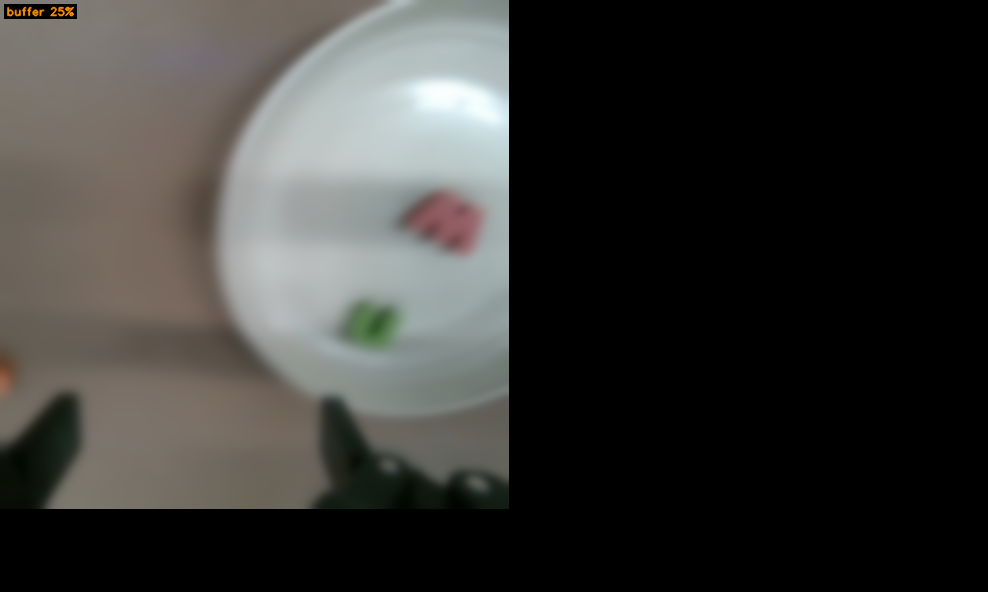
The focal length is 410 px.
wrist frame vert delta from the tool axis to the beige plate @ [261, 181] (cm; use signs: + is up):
9.0
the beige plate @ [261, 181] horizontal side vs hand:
right
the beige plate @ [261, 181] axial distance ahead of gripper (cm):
3.5
